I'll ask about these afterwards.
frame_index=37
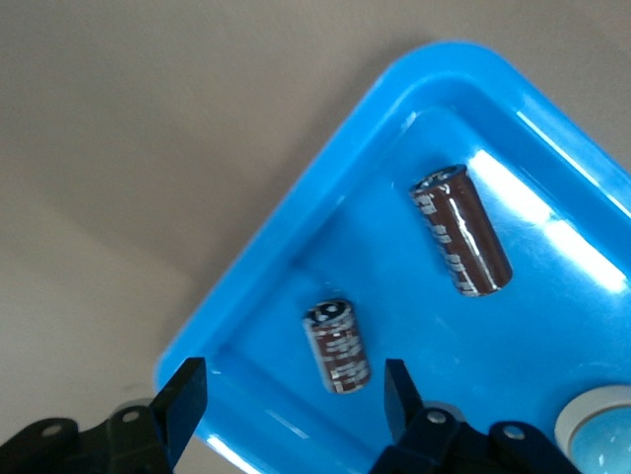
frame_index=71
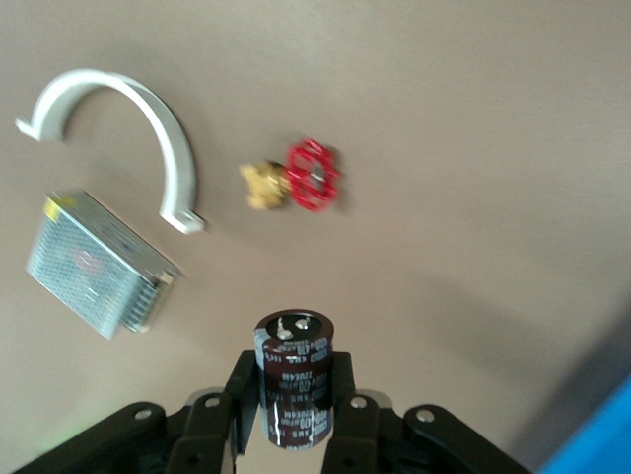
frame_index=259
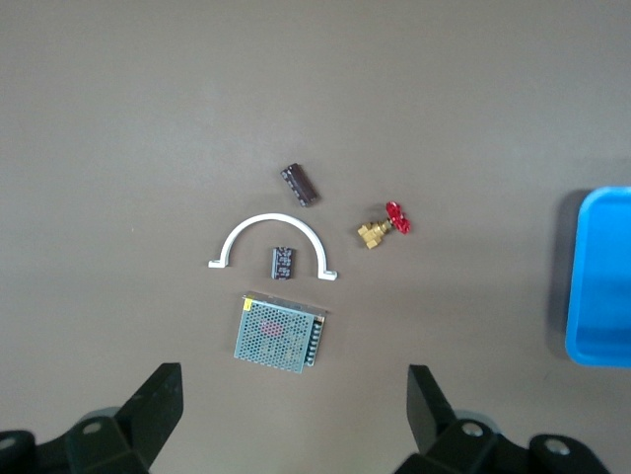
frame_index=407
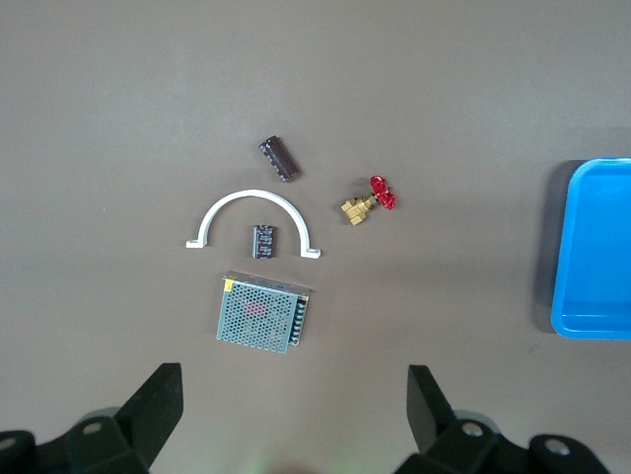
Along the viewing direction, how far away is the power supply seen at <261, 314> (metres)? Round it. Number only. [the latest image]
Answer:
0.57
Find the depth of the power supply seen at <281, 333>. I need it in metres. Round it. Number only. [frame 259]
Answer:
0.59
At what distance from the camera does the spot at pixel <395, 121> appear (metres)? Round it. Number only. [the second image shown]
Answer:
0.28
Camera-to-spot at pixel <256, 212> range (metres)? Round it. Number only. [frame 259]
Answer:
0.60
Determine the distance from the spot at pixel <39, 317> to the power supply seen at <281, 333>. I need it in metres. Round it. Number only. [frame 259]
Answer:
0.43
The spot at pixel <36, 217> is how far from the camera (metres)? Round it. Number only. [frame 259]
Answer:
0.63
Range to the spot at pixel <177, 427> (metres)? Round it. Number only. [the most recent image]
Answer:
0.66
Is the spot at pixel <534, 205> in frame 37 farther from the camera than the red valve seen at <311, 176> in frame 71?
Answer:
No.
